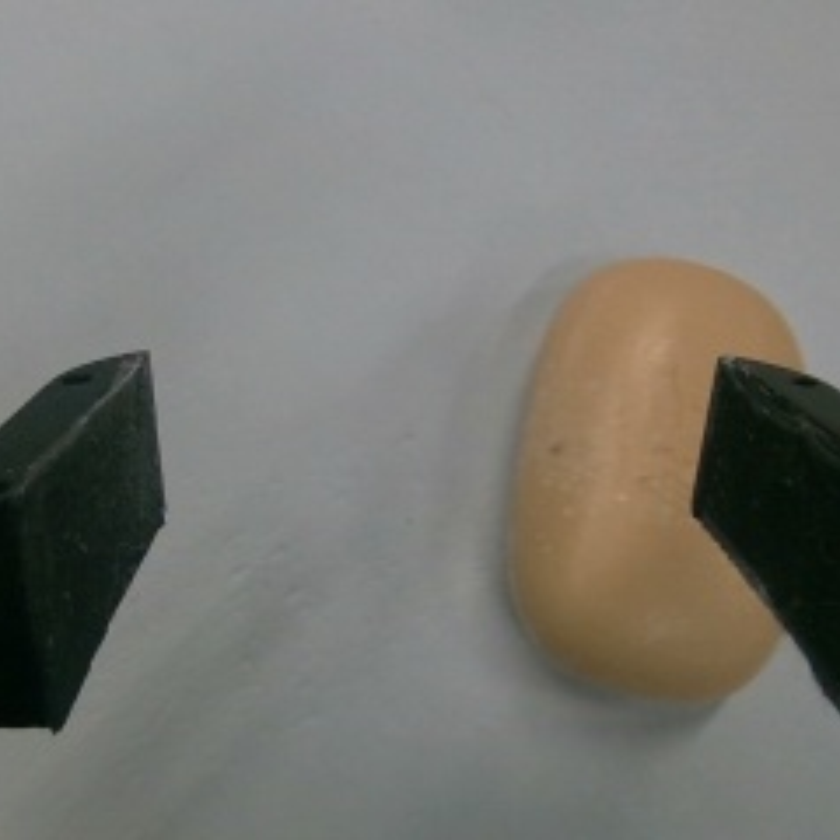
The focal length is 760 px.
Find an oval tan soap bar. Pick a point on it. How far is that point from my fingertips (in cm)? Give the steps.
Where the fingertips would meet: at (415, 387), depth: about 10.8 cm
Oval tan soap bar: at (642, 610), depth: about 13.8 cm
Ahead = object depth - fingertip depth = 13.8 - 10.8 = 3.0 cm
Right of the fingertips: about 4.3 cm
Down from the fingertips: about 3.9 cm
Total distance = sqrt(ahead^2 + right^2 + down^2) = sqrt(3.0^2 + 4.3^2 + 3.9^2) = 6.5 cm
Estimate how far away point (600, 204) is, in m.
0.19
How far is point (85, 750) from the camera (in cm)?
14.8
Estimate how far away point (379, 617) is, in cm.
15.8
